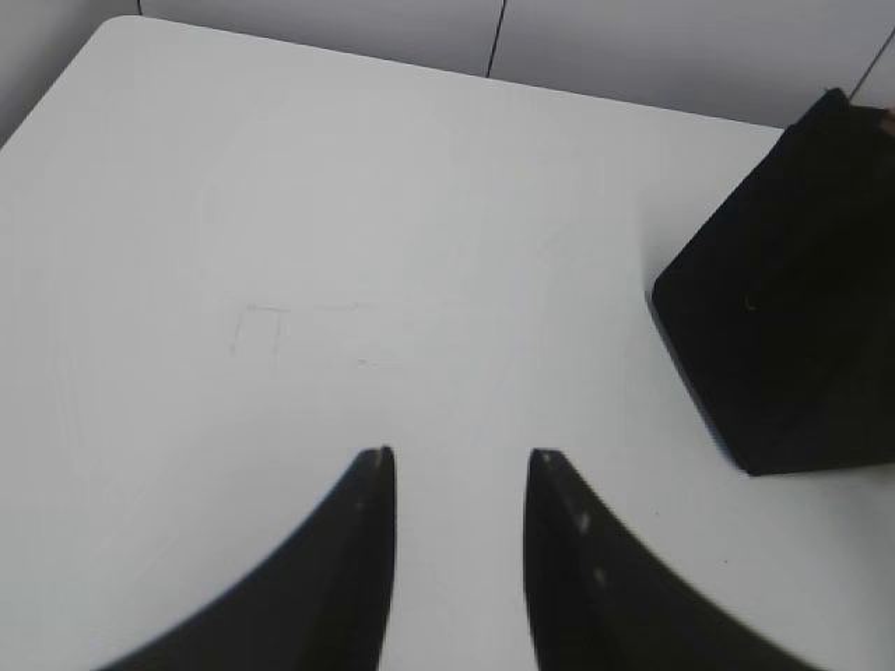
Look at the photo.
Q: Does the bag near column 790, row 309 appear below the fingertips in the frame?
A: no
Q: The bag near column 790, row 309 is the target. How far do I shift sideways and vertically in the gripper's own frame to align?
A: 16.7 cm right, 4.6 cm down
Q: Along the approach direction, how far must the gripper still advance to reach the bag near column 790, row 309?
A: 22.7 cm
